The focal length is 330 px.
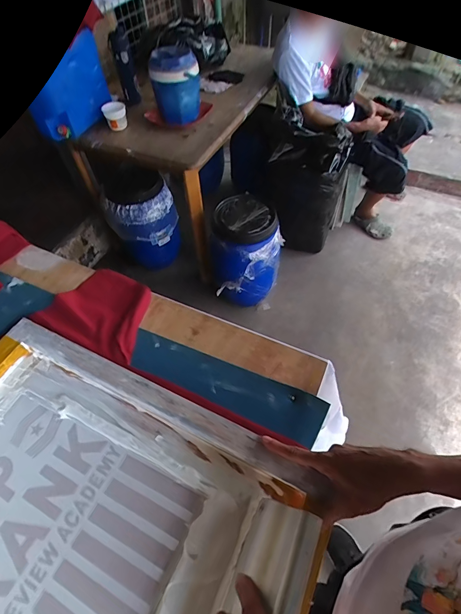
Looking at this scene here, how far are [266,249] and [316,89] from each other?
85.0 centimetres

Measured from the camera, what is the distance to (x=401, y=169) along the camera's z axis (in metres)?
1.674

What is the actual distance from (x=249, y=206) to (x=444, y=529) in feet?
4.254

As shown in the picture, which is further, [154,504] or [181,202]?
[181,202]

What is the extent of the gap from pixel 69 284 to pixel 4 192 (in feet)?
5.068

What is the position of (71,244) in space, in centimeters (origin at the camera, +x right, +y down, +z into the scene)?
(-84.5, -33.2, 174.0)

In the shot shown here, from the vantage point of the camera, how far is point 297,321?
68.49 inches

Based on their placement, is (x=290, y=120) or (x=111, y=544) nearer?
(x=111, y=544)

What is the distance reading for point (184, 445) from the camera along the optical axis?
50.6 cm

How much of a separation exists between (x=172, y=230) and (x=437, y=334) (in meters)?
1.482

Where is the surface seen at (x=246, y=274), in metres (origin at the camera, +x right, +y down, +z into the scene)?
(0.071, -0.140, 1.423)

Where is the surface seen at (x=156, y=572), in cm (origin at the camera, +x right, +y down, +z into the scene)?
(-9.5, 34.3, 42.2)

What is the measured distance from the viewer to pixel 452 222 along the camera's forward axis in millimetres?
2319

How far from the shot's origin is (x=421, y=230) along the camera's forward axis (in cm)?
217.4

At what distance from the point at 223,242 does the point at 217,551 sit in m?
1.101

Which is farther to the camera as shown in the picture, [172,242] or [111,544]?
[172,242]

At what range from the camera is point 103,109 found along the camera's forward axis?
4.402 feet

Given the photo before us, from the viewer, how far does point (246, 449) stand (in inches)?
18.58

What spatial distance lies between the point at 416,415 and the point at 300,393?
121.9 cm

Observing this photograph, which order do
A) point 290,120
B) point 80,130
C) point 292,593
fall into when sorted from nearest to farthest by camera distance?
point 292,593
point 80,130
point 290,120

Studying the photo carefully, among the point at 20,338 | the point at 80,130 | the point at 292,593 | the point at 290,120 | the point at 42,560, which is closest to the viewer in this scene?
the point at 292,593

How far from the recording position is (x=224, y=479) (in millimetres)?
477

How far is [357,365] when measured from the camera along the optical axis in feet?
5.324
